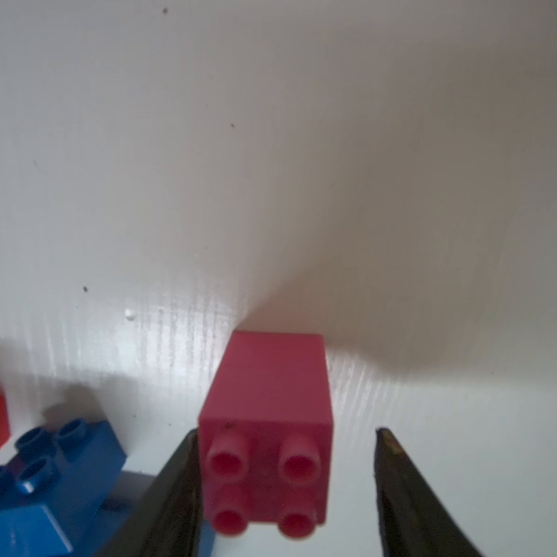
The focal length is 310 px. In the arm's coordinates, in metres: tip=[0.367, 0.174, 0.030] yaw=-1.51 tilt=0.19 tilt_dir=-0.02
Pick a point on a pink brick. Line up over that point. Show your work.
Pink brick: pixel (268, 381)
Where the gripper would land: (290, 452)
Gap right in the picture ≈ -0.006 m
Gap up in the picture ≈ 0.026 m
Picture right, in the arm's axes = (cos(yaw), sin(yaw)) = (cos(-1.51), sin(-1.51)) = (0.061, -0.998)
Picture up, in the arm's axes = (-sin(yaw), cos(yaw)) = (0.998, 0.061)
Move = gap right × picture right + gap up × picture up = -0.006 × (0.061, -0.998) + 0.026 × (0.998, 0.061) = (0.026, 0.008) m
Target = tip + move = (0.367, 0.174) + (0.026, 0.008) = (0.393, 0.182) m
Distance to move = √(0.026² + 0.008²) = 0.027 m
Lined up before moving (within 0.02 m)? 0.027 ≥ 0.02, so no
